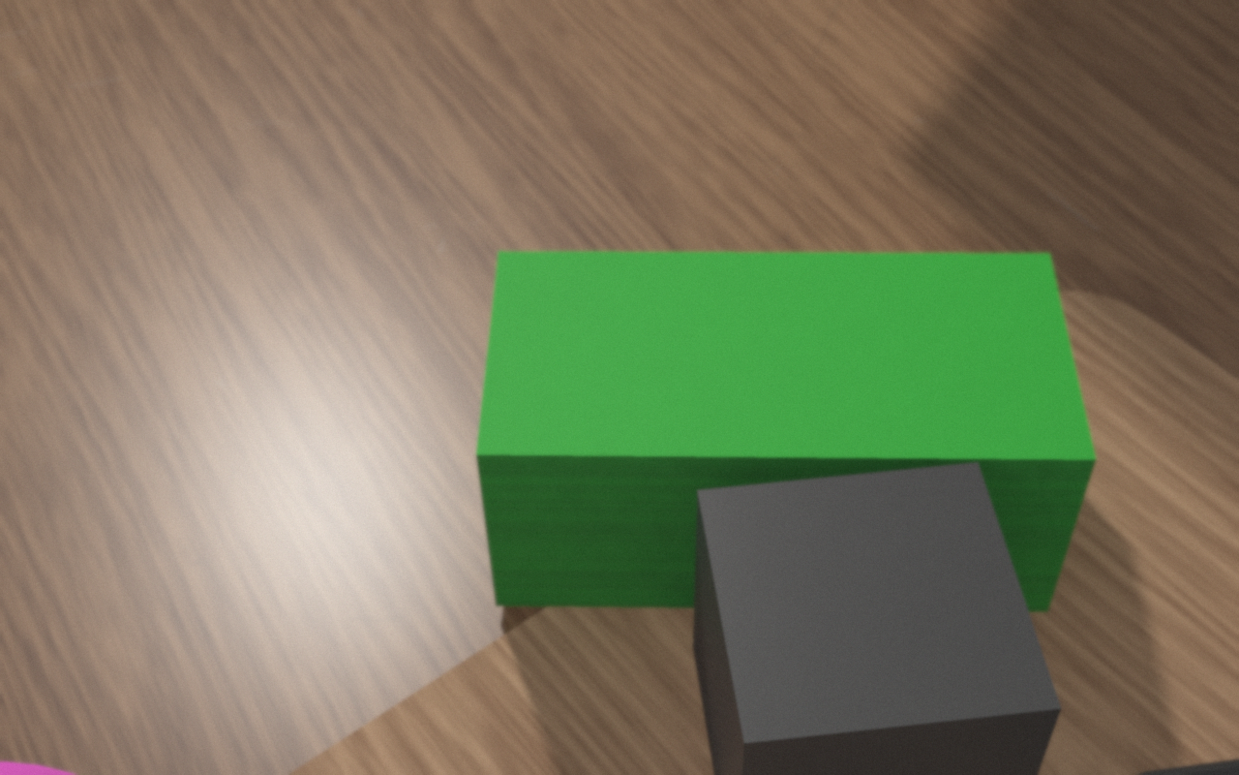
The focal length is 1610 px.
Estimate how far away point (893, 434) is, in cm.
23.5
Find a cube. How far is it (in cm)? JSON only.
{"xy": [865, 630], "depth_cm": 21.0}
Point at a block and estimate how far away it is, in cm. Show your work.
Position in the image: (761, 403)
Endpoints: (479, 427), (1090, 433)
Size in pixels = sqrt((1090 - 479)^2 + (433 - 427)^2) = 611 px
True size: about 8.9 cm
Depth = focal length * true size / size in pixels = 1610 * 8.9 / 611 = 23.5 cm
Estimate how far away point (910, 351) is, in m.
0.246
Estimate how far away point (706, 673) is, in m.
0.239
